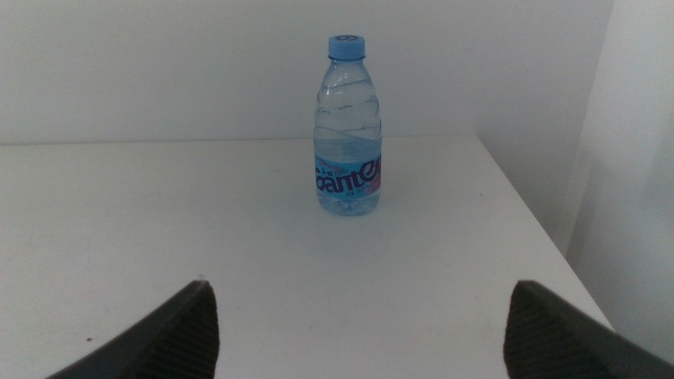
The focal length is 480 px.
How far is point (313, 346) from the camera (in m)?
0.325
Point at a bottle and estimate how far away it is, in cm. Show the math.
Position in the image: (350, 125)
Edge pixels: (347, 35), (347, 215)
Apparent size = 215 - 35 = 180 px
Real size: about 16.5 cm
Distance from the camera = focal length * real size / apparent size = 480 * 16.5 / 180 = 44.0 cm
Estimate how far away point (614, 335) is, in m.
0.089
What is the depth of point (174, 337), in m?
0.092
